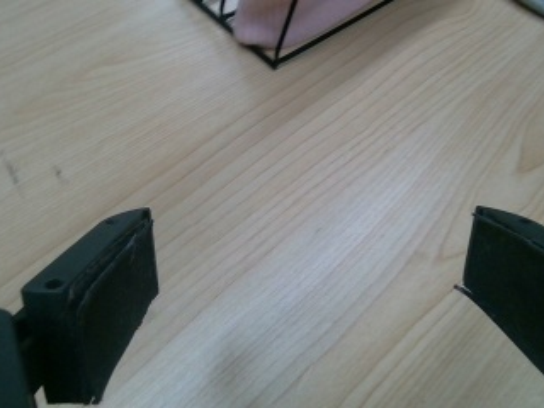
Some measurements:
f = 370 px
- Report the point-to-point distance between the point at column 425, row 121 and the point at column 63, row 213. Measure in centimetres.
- 20.6 centimetres
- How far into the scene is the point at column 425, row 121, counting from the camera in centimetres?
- 21.3 centimetres
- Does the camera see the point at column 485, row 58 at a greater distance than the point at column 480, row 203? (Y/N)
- Y
